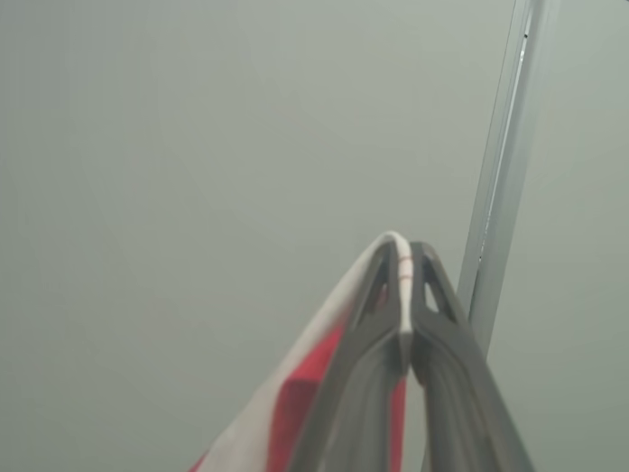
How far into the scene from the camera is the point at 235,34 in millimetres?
515

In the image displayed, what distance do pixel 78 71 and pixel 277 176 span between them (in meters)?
0.224

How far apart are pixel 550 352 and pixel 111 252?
1.967ft

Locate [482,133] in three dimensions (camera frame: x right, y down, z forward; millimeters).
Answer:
(232, -143, 587)

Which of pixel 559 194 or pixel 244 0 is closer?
pixel 244 0

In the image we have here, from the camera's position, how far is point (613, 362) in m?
0.659

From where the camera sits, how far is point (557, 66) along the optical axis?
589 millimetres

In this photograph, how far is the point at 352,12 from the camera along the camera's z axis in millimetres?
537

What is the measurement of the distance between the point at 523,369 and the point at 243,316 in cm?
41.4

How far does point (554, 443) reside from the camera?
0.655m

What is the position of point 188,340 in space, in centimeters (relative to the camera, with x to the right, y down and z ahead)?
(-13.5, 11.3, 54.1)

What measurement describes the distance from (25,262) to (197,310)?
0.551 ft

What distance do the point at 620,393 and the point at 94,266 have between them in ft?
2.509

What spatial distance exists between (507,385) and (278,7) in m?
0.602

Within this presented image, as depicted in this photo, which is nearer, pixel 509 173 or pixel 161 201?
pixel 161 201

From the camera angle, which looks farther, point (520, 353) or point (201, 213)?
point (520, 353)

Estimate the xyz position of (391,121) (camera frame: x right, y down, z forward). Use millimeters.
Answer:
(97, -149, 565)

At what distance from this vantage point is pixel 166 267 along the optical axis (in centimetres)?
52.9

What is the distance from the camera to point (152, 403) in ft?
1.771

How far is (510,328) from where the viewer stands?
2.078ft

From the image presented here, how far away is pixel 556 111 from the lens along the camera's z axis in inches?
23.67
